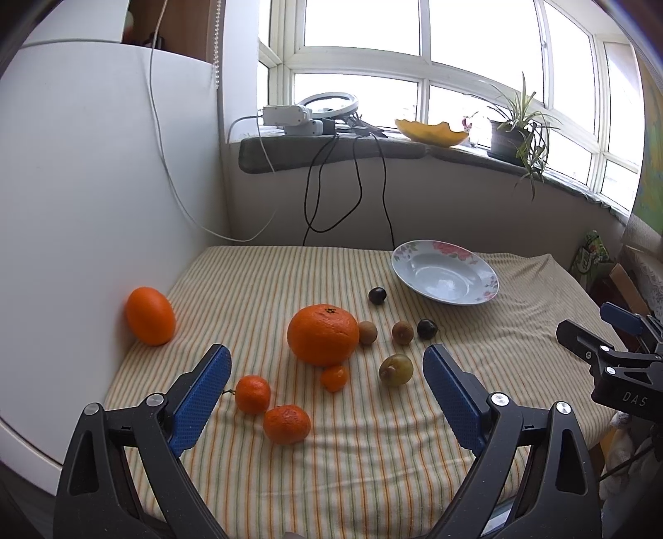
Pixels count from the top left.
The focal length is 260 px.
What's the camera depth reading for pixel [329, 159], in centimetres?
51.0 centimeters.
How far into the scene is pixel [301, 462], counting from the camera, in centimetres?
16.8 centimeters.
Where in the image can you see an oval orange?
[150, 316]
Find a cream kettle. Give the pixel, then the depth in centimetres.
Cream kettle not found.
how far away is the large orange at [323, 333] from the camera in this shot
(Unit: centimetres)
23.4 centimeters.
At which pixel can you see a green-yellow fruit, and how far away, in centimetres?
[395, 368], 22.2 centimeters
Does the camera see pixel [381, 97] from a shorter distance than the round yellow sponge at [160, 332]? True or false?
Not visible.
